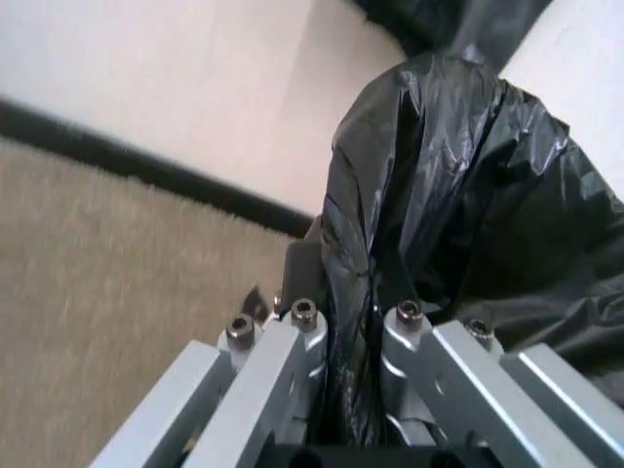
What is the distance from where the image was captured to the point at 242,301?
516mm

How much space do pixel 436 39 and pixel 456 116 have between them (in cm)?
21.7

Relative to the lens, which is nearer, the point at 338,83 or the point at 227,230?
the point at 338,83

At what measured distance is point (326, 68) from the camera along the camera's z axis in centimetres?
44.1

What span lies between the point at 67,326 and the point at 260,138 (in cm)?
31.8

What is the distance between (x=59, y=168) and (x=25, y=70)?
10.5 cm

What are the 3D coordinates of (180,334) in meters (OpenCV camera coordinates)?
(-0.183, 0.104, 0.442)

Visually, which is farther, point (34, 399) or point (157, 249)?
point (157, 249)

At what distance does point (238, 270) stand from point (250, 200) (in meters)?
0.100

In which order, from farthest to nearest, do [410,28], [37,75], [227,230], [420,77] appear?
[227,230], [37,75], [410,28], [420,77]

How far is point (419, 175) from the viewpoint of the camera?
5.25 inches

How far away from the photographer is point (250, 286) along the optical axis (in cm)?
53.8

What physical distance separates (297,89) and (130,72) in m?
0.227

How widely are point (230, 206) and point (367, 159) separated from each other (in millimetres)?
493

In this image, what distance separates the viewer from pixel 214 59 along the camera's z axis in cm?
42.0

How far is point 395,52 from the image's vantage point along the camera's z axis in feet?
1.431

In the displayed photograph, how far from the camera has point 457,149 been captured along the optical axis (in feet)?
0.458

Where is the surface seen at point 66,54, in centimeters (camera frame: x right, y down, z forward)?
(-31.3, -17.5, 39.8)

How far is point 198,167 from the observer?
52.4 cm

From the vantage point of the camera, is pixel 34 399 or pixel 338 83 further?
pixel 338 83

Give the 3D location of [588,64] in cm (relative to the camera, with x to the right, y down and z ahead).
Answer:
(41.6, -19.4, 47.1)

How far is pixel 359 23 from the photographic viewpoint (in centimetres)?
40.9

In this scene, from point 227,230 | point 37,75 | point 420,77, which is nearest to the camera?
point 420,77
